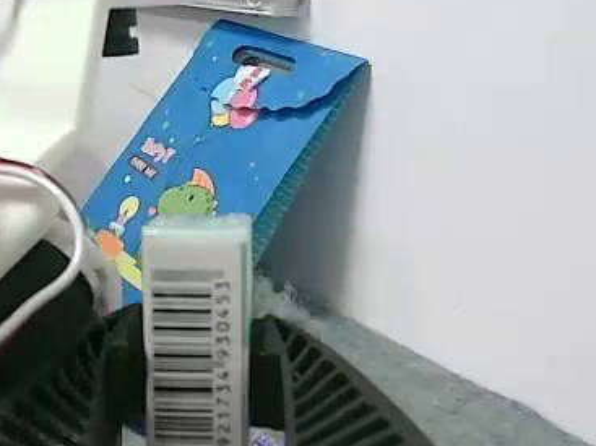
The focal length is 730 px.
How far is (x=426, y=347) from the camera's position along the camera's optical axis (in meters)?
0.574

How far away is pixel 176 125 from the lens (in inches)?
25.16

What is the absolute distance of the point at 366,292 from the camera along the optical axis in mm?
608

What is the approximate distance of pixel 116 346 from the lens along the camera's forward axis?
0.112m

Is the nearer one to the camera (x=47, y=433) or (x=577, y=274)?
(x=47, y=433)

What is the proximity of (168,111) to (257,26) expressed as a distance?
110mm

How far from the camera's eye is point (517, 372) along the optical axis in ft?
1.715

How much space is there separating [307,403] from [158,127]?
57.3 cm

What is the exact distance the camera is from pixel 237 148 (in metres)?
0.586

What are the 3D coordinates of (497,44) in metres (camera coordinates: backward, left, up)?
(-0.481, -0.129, 0.116)

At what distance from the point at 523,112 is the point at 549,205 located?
0.201 feet

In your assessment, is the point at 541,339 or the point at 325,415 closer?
the point at 325,415

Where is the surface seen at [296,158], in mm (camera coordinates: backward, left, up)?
(-552, 1, 49)

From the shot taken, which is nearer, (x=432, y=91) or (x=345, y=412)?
(x=345, y=412)

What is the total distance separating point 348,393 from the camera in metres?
0.106

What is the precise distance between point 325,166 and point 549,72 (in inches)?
8.07

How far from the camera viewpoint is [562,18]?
1.474ft
